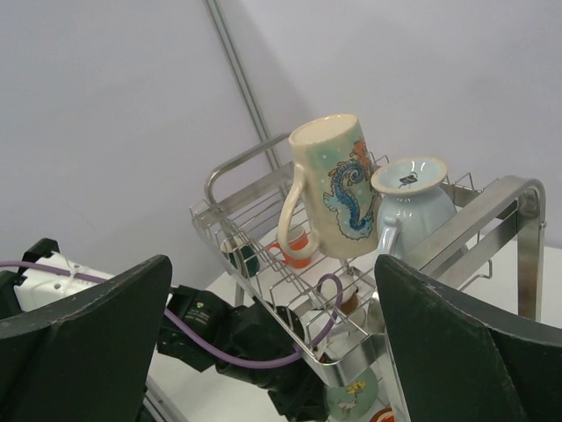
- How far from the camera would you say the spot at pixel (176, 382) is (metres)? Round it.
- 0.75 m
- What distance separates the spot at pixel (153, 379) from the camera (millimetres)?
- 779 mm
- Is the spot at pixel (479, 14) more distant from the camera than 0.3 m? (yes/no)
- yes
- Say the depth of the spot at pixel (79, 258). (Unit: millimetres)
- 822 mm
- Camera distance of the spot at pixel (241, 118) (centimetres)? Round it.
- 106 cm
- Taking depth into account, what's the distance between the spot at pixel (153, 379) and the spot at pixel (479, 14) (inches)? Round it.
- 38 in
